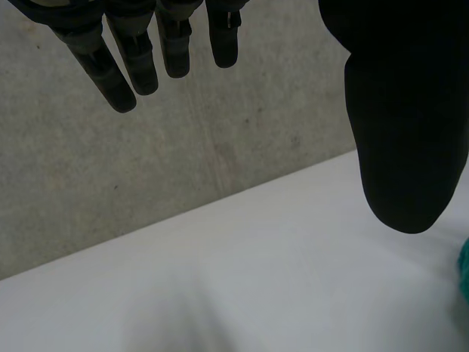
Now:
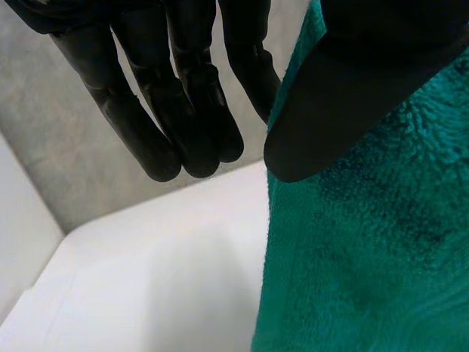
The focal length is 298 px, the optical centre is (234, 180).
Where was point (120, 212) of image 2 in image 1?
[1, 282]
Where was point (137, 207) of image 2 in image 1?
[20, 275]
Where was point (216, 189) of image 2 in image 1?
[101, 254]
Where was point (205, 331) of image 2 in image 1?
out of view
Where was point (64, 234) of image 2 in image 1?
out of view
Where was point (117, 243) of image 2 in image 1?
out of view
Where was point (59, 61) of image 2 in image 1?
out of view
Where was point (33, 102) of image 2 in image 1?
out of view
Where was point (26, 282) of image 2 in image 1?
out of view
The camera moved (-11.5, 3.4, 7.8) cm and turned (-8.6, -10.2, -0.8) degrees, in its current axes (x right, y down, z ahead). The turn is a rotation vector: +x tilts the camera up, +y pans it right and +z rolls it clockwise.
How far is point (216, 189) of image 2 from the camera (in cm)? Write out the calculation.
Same point in image 1: (101, 254)
Lens distortion: small
With the camera's turn undone = (101, 254) rotated by (8.6, 10.2, 0.8) degrees = (162, 204)
Parallax in x = 162 - 216 = -54 px
Pixels from centre = 162 - 234 = -72 px
Depth = (focal length · move right - pixels from centre · move ahead) / parallax = (298 · (-11.5) - (-72) · 7.8) / (-54) = (-3427 - (-561.6)) / (-54) = -2865.4 / (-54) = 53.1 cm
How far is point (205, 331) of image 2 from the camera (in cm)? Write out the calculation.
Same point in image 1: out of view, so can't triangulate
Depth by eye ≈ 24.9 cm
